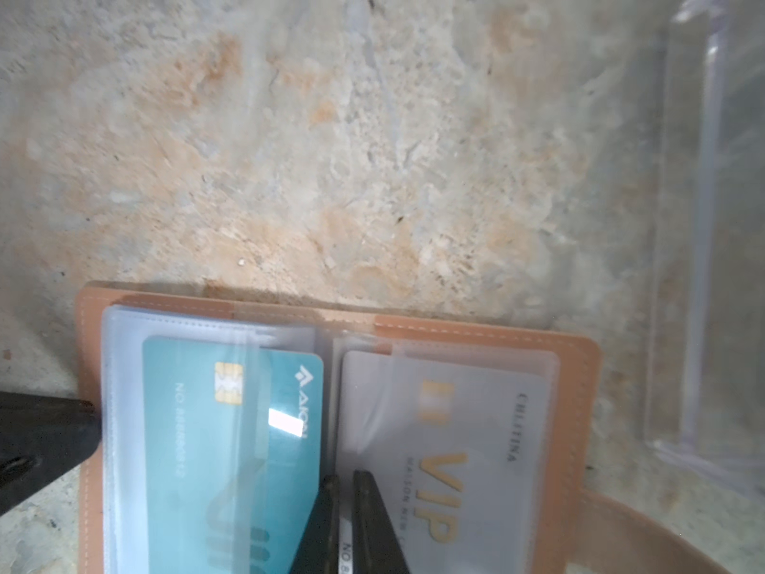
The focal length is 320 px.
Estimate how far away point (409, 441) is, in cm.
9.8
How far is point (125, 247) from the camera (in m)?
0.11
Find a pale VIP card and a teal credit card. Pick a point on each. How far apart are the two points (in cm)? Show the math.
Pale VIP card: pixel (443, 427), depth ≈ 9.6 cm
Teal credit card: pixel (233, 399), depth ≈ 10.4 cm
Offset in the image plane ≈ 6.6 cm
Depth offset = 10.4 − 9.6 = 0.8 cm
Total distance = √(offset in the image plane² + depth offset²) = √(6.6² + 0.8²) = 6.6 cm
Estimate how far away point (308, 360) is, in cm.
10.0
